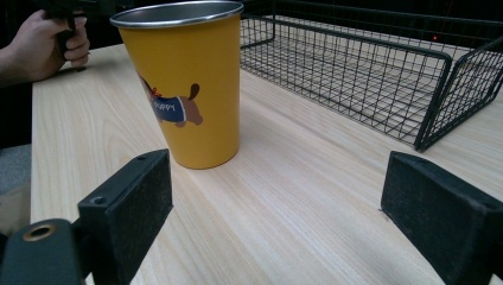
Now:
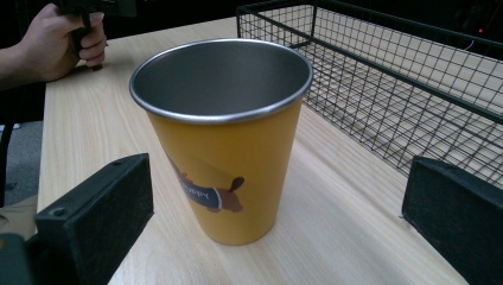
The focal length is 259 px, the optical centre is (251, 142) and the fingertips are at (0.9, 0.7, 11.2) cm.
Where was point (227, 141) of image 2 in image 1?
[180, 45]
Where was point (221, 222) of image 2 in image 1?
[188, 142]
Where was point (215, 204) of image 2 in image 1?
[181, 117]
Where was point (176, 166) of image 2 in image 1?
[147, 84]
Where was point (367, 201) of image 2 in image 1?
[313, 134]
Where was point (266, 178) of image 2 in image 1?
[217, 90]
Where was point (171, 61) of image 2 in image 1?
[144, 14]
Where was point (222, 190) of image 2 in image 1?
[184, 98]
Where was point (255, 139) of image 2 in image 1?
[202, 45]
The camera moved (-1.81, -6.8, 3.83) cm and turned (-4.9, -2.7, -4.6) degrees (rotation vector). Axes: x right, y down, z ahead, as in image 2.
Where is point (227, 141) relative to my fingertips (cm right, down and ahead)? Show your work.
Same point in image 1: (180, 45)
Lens distortion: small
Without the rotation = (180, 45) rotated by (4.9, 2.7, 4.6) degrees = (200, 15)
Parallax in y = 15 - 141 = -126 px
Pixels from centre = 15 - 142 = -127 px
Depth = (focal length * move down - pixels from centre * move ahead) / parallax = (259 * (-6.8) - (-127) * 3.83) / (-126) = (-1761.2 - (-486.41)) / (-126) = -1274.79 / (-126) = 10.1 cm
Right of the camera = (x - centre x) * depth / focal length = (227 - 251) * 10.1 / 259 = -0.9 cm
Down from the camera = (y - centre y) * depth / focal length = (141 - 142) * 10.1 / 259 = 0.0 cm
From the fingertips = (right, down, depth) - fingertips = (-0.9, 0.0, 10.1) - (0.9, 0.7, 11.2) = (-1.8, -0.7, -1.1) cm
Between the fingers? yes
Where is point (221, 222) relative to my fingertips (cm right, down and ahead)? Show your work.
Same point in image 1: (188, 142)
Lens distortion: small
Without the rotation = (188, 142) rotated by (4.9, 2.7, 4.6) degrees = (202, 115)
Parallax in y = 115 - 222 = -107 px
Pixels from centre = 115 - 142 = -27 px
Depth = (focal length * move down - pixels from centre * move ahead) / parallax = (259 * (-6.8) - (-27) * 3.83) / (-107) = (-1761.2 - (-103.41)) / (-107) = -1657.79 / (-107) = 15.5 cm
Right of the camera = (x - centre x) * depth / focal length = (221 - 251) * 15.5 / 259 = -1.8 cm
Down from the camera = (y - centre y) * depth / focal length = (222 - 142) * 15.5 / 259 = 4.8 cm
From the fingertips = (right, down, depth) - fingertips = (-1.8, 4.8, 15.5) - (0.9, 0.7, 11.2) = (-2.7, 4.1, 4.3) cm
Between the fingers? no
